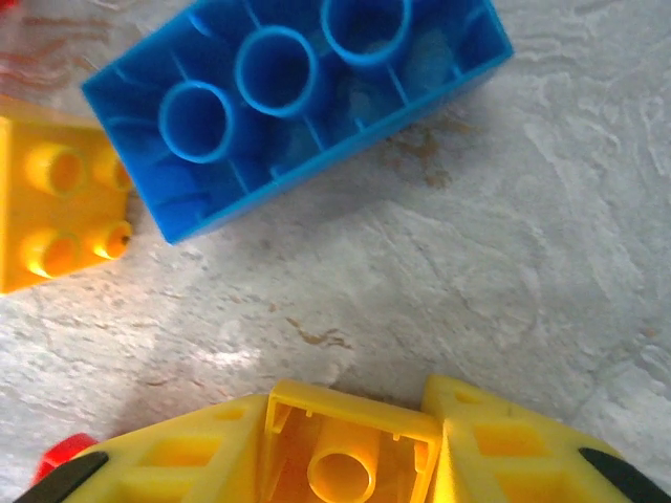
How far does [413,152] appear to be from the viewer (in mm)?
85

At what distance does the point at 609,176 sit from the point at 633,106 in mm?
13

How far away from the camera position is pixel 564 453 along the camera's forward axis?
61mm

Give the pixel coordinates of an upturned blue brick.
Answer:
[295,100]

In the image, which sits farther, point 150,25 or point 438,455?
point 150,25

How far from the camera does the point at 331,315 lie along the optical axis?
0.096 meters

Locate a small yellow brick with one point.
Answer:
(351, 445)

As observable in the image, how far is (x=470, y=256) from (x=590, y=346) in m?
0.032

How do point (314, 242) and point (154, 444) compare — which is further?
point (314, 242)

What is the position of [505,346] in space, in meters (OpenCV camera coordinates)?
(0.037, 0.021, 0.090)

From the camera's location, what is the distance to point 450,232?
0.285 ft

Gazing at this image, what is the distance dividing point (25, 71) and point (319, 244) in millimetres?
82

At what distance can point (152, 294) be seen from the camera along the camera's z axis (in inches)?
4.07

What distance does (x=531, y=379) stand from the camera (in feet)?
0.297

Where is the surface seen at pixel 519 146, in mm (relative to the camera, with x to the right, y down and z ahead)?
(36, -21, 81)

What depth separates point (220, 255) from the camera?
9.8 cm

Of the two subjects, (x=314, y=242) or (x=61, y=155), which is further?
(x=314, y=242)

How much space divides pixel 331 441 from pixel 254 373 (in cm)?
3.3

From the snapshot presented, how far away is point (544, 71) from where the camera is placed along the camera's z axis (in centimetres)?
7.8
